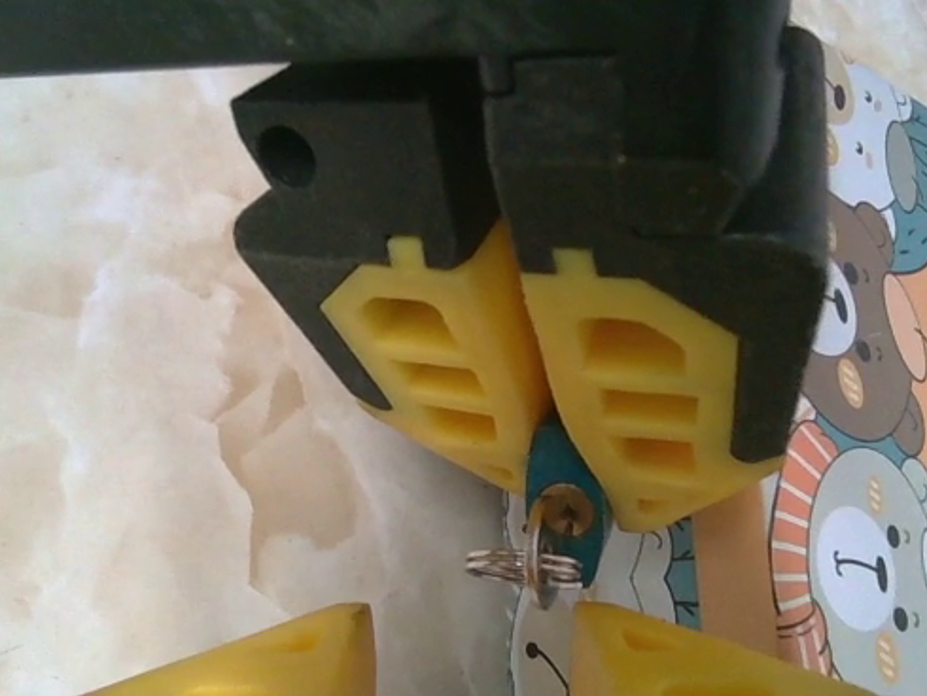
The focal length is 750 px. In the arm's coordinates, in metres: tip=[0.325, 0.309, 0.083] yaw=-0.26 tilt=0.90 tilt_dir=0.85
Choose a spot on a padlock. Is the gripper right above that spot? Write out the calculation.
Padlock: pixel (549, 466)
Going straight down, the gripper lands at: (301, 631)
Gap right in the image ≈ 0.009 m
Gap up in the image ≈ 0.022 m
Image right, in the arm's axes = (cos(yaw), sin(yaw)) = (cos(-0.26), sin(-0.26)) = (0.966, -0.257)
Image up, in the arm's axes = (-sin(yaw), cos(yaw)) = (0.257, 0.966)
Move = gap right × image right + gap up × image up = 0.009 × (0.966, -0.257) + 0.022 × (0.257, 0.966) = (0.014, 0.019) m
Target = tip + move = (0.325, 0.309) + (0.014, 0.019) = (0.339, 0.328) m
Length of the move = √(0.014² + 0.019²) = 0.024 m
Lined up (within 0.02 m)? 0.024 ≥ 0.02, so no
